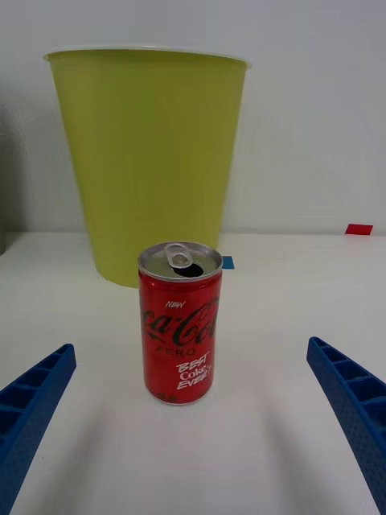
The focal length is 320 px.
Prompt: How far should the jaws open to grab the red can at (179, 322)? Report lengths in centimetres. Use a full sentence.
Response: A grasp on the red can at (179, 322) requires a jaw opening of about 4.7 centimetres.

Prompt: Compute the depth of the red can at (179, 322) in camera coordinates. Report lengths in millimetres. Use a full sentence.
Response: In this image, the depth of the red can at (179, 322) is roughly 184 millimetres.

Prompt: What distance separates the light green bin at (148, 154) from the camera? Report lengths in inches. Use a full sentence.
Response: The light green bin at (148, 154) has a depth from the camera of 11.1 inches.

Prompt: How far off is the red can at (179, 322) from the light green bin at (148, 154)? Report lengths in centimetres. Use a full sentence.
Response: distance from the light green bin at (148, 154) to the red can at (179, 322) is roughly 16.5 centimetres

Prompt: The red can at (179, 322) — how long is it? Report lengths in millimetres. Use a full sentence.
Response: The overall length of the red can at (179, 322) works out to 110 millimetres.

